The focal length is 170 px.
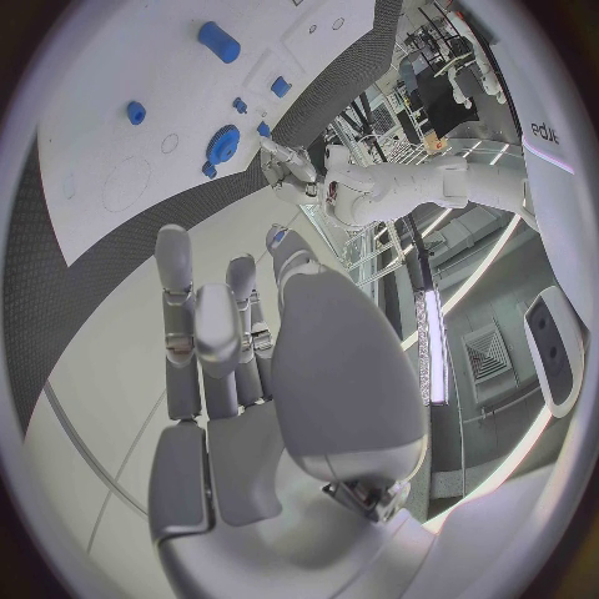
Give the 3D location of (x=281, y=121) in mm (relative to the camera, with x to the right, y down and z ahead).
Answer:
(-27, -314, 293)

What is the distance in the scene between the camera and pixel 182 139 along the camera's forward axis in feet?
0.466

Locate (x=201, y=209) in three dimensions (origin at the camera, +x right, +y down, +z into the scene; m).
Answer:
(-0.223, -0.176, 0.351)

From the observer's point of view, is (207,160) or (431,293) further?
(431,293)

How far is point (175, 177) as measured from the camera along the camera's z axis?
0.186 meters

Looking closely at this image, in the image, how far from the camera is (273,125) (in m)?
0.284

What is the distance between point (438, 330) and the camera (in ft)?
1.650

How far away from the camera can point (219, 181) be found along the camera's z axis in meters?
0.317

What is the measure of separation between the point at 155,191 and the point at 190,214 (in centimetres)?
16.3

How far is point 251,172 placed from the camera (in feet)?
1.389

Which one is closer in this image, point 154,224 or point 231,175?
point 154,224

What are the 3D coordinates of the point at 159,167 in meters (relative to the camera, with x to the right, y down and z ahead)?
(-0.164, -0.129, 0.142)

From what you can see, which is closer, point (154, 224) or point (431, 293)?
point (154, 224)

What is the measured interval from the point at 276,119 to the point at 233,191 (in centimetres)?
22.2

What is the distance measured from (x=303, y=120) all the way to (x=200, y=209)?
332 mm

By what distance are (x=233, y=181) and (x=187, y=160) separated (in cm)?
21.5

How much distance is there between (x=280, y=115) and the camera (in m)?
0.266

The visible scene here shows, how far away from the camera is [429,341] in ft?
1.686

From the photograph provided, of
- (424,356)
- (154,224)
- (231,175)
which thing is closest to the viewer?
(154,224)

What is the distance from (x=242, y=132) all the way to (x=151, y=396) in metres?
1.281

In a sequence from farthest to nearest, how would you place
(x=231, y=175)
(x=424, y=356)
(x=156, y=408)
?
(x=156, y=408), (x=424, y=356), (x=231, y=175)

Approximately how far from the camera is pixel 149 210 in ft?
0.600

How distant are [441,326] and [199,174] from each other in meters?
0.812
